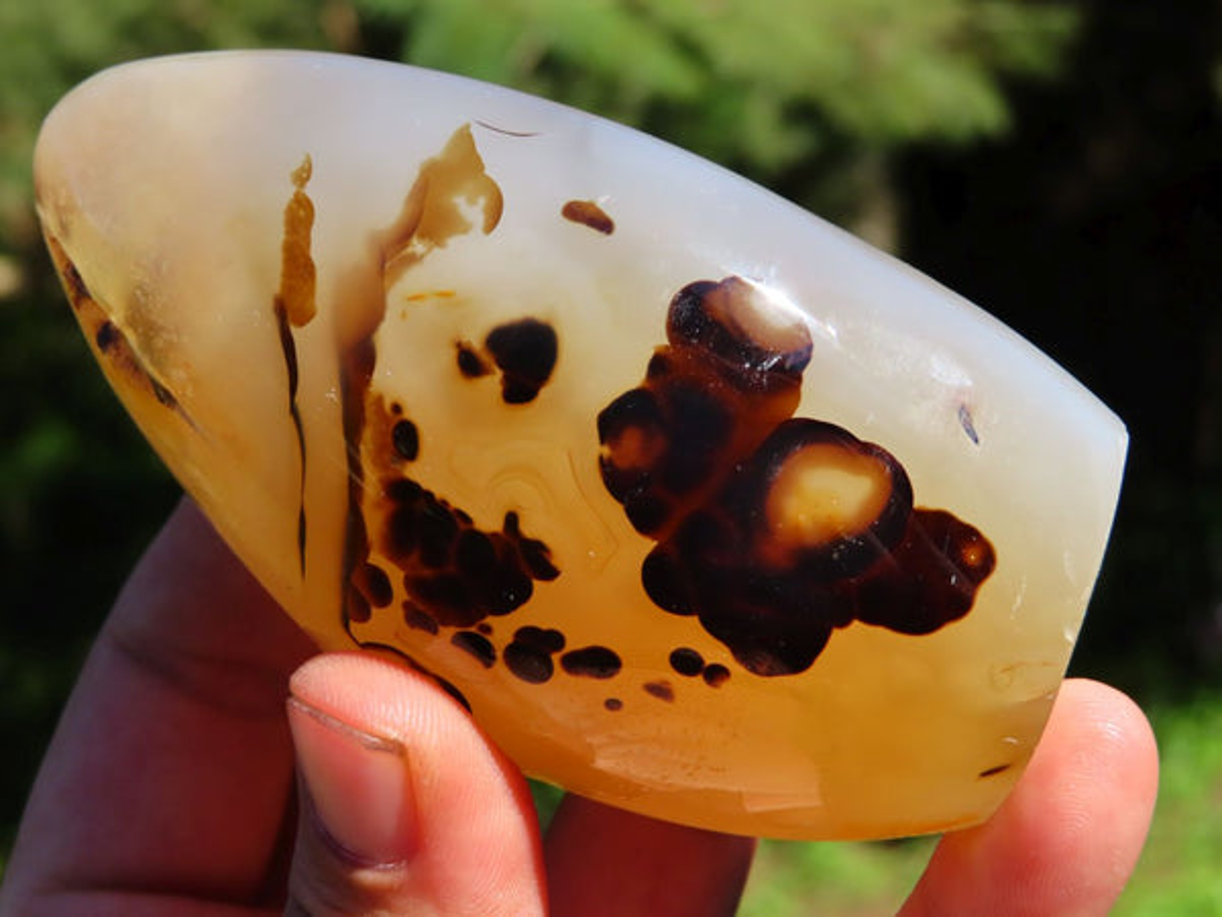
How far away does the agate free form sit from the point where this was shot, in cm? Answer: Around 15.8 centimeters.
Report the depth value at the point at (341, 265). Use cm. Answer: About 16.1 centimeters.
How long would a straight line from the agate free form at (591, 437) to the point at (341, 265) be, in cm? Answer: approx 2.4 centimeters
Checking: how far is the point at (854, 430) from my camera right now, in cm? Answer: Maybe 15.8 centimeters.
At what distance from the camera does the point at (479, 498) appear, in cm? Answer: It's 16.0 centimeters away.
